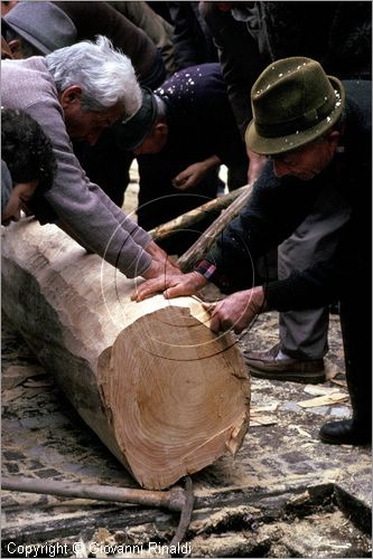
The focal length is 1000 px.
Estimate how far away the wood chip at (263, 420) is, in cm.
490.2
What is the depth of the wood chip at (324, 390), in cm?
532.0
